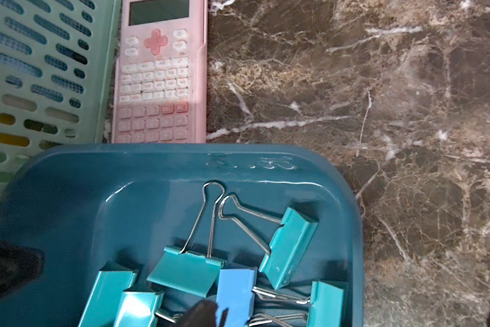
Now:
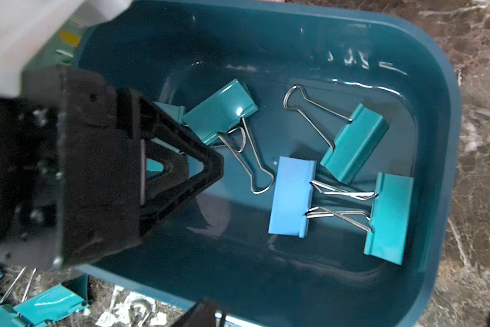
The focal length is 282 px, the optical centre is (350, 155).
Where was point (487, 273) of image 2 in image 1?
[424, 261]
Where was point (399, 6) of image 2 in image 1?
[309, 48]
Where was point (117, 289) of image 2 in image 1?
out of view
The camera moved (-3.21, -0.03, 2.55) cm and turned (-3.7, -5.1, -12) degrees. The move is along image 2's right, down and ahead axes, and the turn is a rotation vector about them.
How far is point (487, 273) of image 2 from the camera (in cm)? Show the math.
In image 1: (424, 261)
Lens distortion: small, but non-square pixels can throw off triangulation
Depth ~ 18.9 cm
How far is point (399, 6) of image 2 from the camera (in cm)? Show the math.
In image 1: (309, 48)
Lens distortion: small, but non-square pixels can throw off triangulation
Depth ~ 21.6 cm
